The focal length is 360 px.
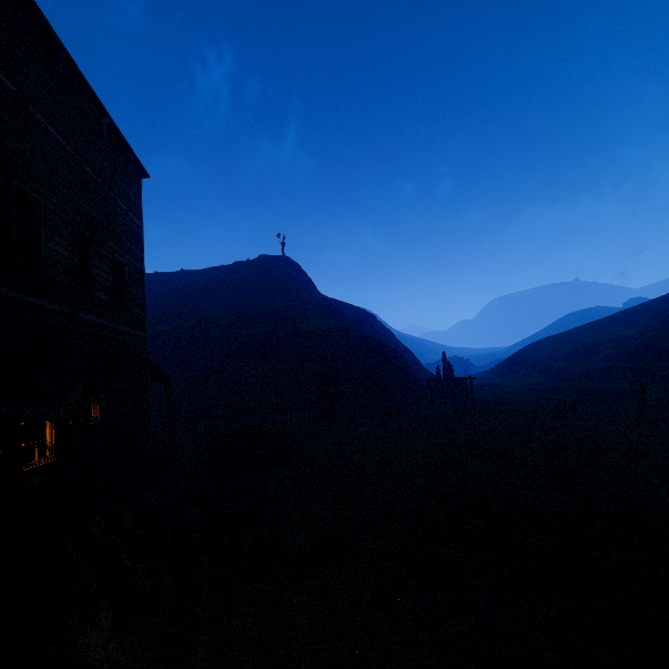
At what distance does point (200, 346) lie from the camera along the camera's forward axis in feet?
97.7

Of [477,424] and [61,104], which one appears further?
[477,424]

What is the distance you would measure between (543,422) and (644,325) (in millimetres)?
32116

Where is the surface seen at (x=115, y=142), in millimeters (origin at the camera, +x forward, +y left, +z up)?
(11354, 6916, 6054)

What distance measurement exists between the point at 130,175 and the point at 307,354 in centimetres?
1723

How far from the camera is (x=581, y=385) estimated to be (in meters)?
29.3

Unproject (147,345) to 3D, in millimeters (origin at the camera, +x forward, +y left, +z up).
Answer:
(12538, 6633, -403)

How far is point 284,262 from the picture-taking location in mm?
51674

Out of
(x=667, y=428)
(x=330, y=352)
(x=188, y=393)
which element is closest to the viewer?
(x=667, y=428)

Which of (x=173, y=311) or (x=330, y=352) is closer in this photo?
(x=330, y=352)

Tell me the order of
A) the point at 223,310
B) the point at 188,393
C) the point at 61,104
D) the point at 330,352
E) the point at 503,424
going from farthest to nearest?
1. the point at 223,310
2. the point at 330,352
3. the point at 188,393
4. the point at 503,424
5. the point at 61,104

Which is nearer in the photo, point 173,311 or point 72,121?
point 72,121

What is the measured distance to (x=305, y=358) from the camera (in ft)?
88.5

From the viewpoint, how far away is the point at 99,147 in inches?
402

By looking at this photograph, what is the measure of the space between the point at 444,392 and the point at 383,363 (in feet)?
21.0

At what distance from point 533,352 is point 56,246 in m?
57.2

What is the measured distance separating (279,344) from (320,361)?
13.3 feet

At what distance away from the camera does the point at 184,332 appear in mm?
32301

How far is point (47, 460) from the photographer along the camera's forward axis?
6855 mm

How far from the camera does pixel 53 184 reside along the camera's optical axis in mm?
7912

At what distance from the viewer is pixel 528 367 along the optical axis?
4624 cm

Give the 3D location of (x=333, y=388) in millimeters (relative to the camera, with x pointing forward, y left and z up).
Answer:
(23055, 93, -3560)

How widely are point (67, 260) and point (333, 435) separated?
1245cm
